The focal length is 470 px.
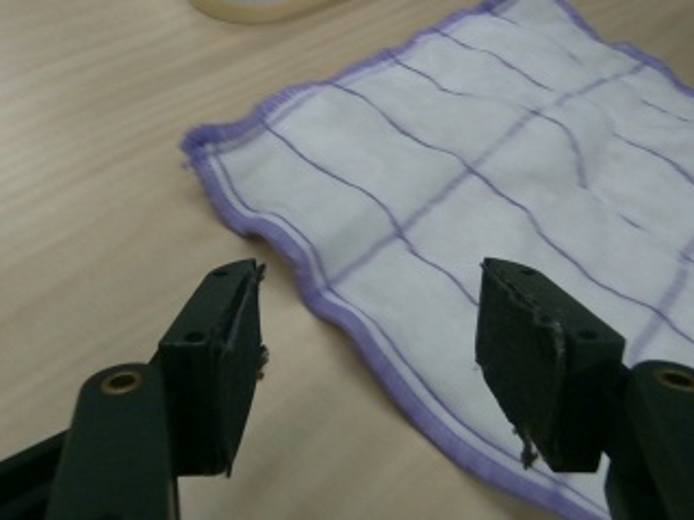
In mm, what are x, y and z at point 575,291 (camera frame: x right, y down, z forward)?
(85, 12, 178)

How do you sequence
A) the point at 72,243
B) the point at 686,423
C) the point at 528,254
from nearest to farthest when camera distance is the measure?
the point at 686,423 → the point at 72,243 → the point at 528,254

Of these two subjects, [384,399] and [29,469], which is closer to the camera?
[29,469]

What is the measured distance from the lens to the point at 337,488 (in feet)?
0.416

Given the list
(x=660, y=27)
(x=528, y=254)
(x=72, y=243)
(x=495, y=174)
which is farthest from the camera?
(x=660, y=27)

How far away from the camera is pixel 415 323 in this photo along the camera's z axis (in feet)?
0.524

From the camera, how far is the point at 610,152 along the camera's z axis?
227 mm

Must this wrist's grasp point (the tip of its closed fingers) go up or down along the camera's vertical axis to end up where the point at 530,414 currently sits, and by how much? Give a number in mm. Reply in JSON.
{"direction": "down", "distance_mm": 20}

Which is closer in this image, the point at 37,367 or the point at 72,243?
the point at 37,367

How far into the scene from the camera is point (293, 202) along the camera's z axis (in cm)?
18.2

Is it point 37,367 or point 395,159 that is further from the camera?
point 395,159

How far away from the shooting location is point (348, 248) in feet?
0.570

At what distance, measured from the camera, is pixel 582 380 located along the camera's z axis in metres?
0.071

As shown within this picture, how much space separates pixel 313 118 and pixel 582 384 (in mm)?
167

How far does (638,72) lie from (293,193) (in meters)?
0.217

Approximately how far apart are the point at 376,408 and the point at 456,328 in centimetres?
4.1

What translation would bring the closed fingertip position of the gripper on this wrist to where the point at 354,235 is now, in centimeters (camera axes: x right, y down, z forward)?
(-0.4, -1.6, 6.5)

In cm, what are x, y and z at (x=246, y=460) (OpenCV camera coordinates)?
(-2.8, 5.5, 12.7)

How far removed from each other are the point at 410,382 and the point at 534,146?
135 millimetres

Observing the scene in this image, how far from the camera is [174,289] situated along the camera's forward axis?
153 millimetres

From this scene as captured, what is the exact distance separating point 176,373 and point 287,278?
3.73 inches

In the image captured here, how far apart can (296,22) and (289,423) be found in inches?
8.38

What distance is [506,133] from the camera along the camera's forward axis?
22.3 centimetres

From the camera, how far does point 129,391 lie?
0.209ft

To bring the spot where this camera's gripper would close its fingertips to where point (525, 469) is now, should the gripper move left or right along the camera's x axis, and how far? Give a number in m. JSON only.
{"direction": "right", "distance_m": 0.042}

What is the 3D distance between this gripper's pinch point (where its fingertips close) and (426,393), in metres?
0.051

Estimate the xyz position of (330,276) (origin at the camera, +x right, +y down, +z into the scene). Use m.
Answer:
(-0.006, 0.006, 0.165)
